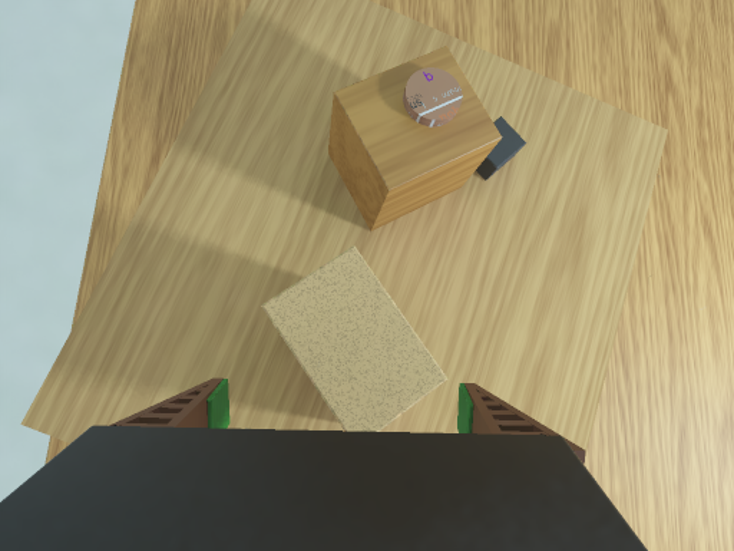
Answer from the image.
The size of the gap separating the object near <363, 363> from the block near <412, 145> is 4.1cm.
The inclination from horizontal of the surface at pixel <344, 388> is 0°.
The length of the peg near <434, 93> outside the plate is 0.7cm.
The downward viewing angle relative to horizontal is 76°.
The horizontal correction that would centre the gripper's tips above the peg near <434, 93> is 15.3cm.
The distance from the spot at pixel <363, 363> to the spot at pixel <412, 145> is 11.5cm.
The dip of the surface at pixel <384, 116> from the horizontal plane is 0°.
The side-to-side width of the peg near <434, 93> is 2.9cm.
